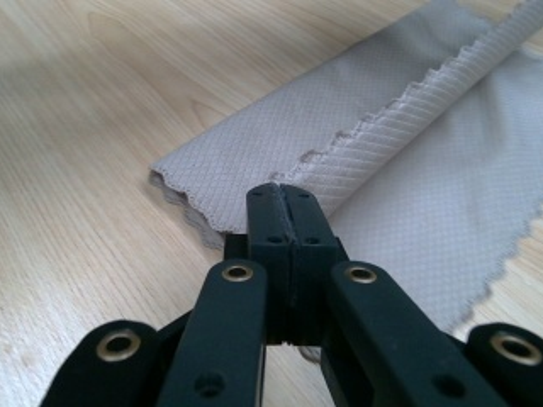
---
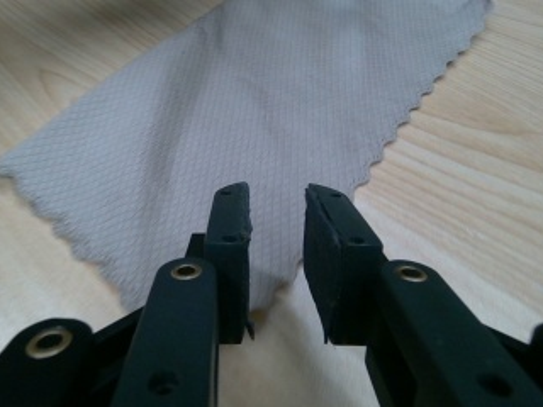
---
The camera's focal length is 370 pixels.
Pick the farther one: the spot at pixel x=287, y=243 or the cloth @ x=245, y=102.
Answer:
the cloth @ x=245, y=102
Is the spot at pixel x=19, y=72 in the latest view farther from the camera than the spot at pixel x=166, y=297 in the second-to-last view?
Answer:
yes
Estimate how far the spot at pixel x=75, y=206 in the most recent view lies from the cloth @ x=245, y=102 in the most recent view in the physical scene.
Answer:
8.8 centimetres
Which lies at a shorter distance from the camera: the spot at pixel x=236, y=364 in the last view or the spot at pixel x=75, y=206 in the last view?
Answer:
the spot at pixel x=236, y=364 in the last view
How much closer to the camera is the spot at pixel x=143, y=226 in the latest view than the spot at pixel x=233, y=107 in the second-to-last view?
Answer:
6.4 centimetres
